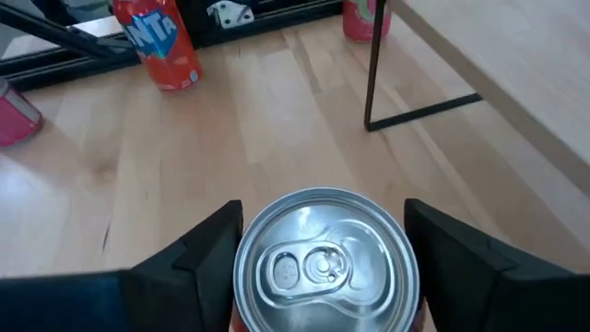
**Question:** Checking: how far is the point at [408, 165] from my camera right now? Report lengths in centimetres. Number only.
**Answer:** 29.3

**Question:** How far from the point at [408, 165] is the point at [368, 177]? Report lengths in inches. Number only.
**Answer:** 1.7

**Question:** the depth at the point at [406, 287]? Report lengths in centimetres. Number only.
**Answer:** 8.0

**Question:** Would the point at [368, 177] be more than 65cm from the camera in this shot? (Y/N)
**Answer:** N

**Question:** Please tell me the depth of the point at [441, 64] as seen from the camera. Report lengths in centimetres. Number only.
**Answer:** 38.2

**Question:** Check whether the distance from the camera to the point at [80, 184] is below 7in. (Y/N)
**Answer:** N

